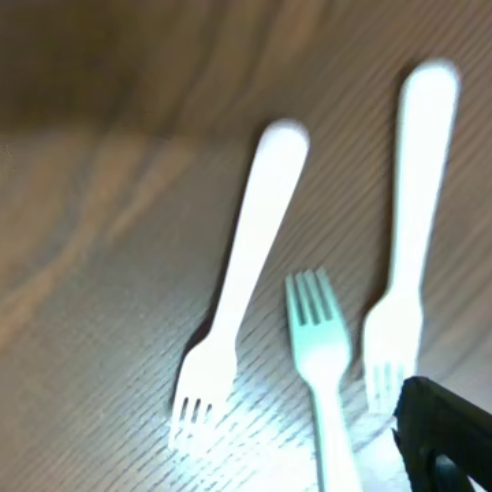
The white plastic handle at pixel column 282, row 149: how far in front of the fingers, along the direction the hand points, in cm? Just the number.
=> 12.6
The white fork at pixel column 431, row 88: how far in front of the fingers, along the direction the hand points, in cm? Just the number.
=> 14.2
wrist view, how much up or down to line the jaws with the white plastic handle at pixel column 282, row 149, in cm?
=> up: 2.7
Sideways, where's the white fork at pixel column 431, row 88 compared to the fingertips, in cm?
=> right: 11.1
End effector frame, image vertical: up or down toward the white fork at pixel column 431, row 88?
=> up
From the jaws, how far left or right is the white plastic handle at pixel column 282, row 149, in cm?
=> right: 4.2
